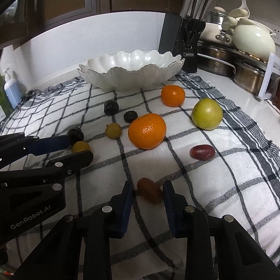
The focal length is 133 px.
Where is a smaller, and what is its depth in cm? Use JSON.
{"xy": [172, 95], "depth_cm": 21.7}
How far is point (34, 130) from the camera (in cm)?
21.1
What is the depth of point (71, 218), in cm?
6.3
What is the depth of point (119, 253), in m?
0.087
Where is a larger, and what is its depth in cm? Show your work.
Pixel: (147, 131)
Edge pixels: (130, 140), (165, 123)
Size in the image = √((165 - 130)² + (140 - 123)²) = 39 px
True size ≈ 4.6 cm
Depth = focal length · true size / size in the image = 133 · 4.6 / 39 = 15.7 cm
